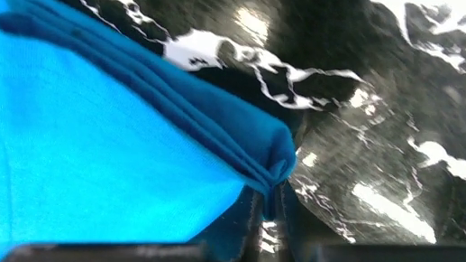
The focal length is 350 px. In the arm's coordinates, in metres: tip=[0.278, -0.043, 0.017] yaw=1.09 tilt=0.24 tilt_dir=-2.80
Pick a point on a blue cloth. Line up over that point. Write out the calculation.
Blue cloth: at (110, 146)
Where the gripper would land: (268, 183)
Offset right in the image: about -0.069 m
Offset up in the image: about 0.010 m
Image right, in the arm's axes = (cos(yaw), sin(yaw)) = (cos(1.09), sin(1.09)) = (0.462, 0.887)
Image up, in the arm's axes = (-sin(yaw), cos(yaw)) = (-0.887, 0.462)
Move = offset right * image right + offset up * image up = -0.069 * (0.462, 0.887) + 0.010 * (-0.887, 0.462) = (-0.041, -0.057) m
Goal = tip + move = (0.278, -0.043) + (-0.041, -0.057) = (0.237, -0.100) m
Distance to move = sqrt((-0.041)^2 + (-0.057)^2) = 0.070 m
Lined up already (within 0.02 m)? 0.070 >= 0.02, so no
